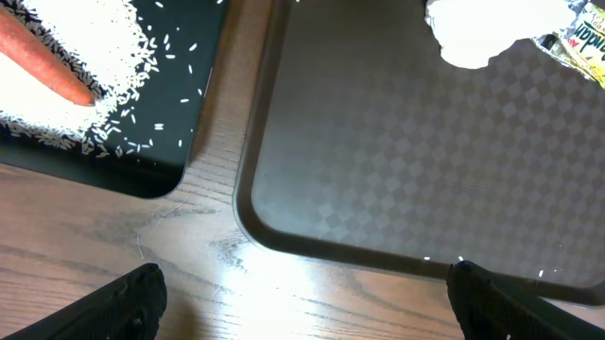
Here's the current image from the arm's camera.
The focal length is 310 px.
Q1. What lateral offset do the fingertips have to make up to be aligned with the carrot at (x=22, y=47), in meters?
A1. left: 0.194 metres

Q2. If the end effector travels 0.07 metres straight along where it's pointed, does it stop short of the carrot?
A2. yes

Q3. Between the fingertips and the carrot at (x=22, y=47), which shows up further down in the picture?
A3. the fingertips

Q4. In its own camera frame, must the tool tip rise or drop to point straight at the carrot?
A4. up

